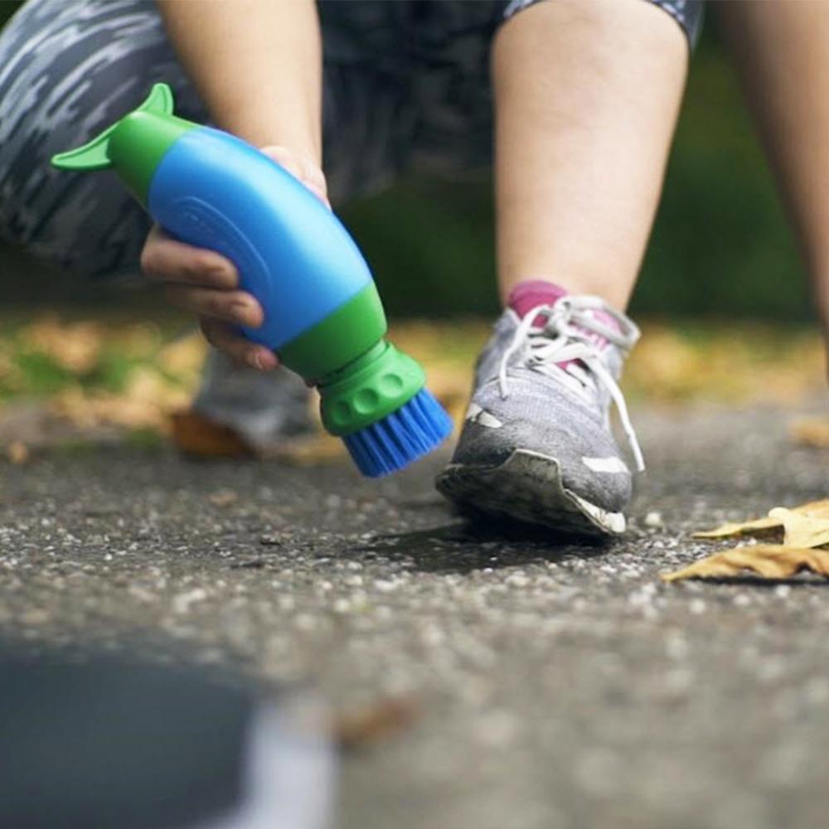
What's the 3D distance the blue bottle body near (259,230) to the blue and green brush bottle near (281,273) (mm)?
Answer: ~21 mm
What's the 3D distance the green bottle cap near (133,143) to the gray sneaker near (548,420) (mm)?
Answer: ~229 mm
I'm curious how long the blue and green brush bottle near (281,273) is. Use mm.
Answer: ~201 mm
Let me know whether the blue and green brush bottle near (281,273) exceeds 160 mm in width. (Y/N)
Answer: N
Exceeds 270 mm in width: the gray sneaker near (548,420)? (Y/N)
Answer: N
